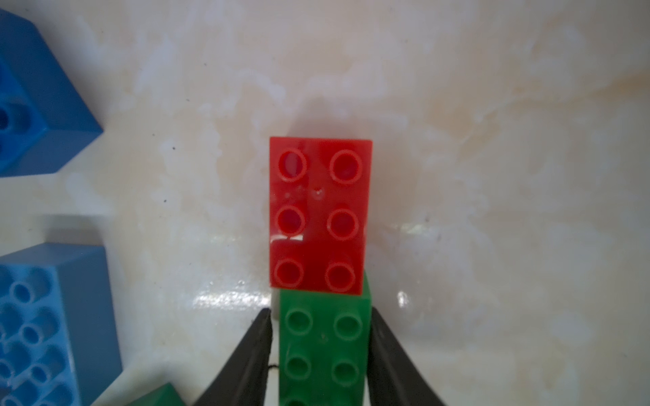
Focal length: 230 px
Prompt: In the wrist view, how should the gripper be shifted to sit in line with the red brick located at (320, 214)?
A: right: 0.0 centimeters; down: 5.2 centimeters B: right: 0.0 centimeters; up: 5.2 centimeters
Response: B: right: 0.0 centimeters; up: 5.2 centimeters

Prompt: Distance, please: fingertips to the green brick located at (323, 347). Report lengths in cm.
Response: 1.8 centimeters

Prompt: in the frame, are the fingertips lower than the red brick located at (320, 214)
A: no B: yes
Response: B: yes

